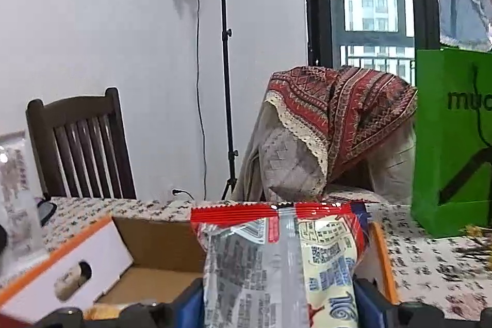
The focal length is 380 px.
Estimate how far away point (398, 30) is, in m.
2.04
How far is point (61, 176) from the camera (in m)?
0.92
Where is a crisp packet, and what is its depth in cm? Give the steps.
Location: (279, 297)
Opposite edges: (204, 297), (354, 296)
Size in pixels = sqrt((354 - 204)^2 + (297 - 296)^2) = 150 px
Actual size ≈ 5.0 cm
Depth = focal length * actual size / size in pixels = 380 * 5.0 / 150 = 12.7 cm
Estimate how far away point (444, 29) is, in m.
2.22
